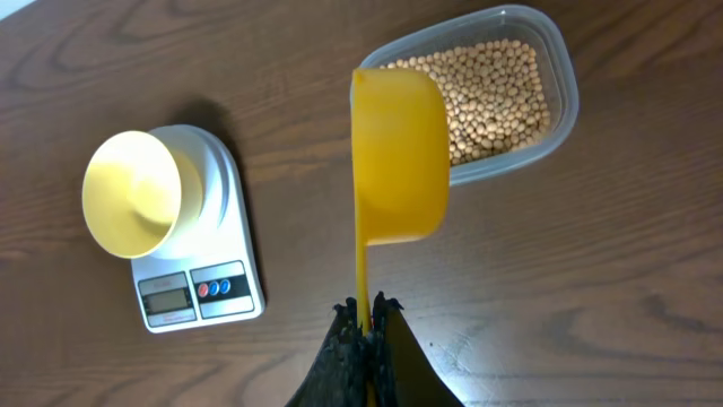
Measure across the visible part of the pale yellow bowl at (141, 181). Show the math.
Actual span: about 12.0 cm
Edge pixels: (86, 221), (189, 161)
Apparent span = sqrt((189 - 86)^2 + (221 - 161)^2) = 119 px
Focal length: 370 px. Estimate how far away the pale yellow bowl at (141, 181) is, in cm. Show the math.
Distance = focal length * actual span / apparent span = 370 * 12.0 / 119 = 37.3 cm
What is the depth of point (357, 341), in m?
0.079
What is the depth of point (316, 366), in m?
0.070
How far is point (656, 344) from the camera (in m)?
0.290
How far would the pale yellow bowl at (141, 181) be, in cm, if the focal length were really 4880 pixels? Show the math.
Distance = focal length * actual span / apparent span = 4880 * 12.0 / 119 = 492.1 cm
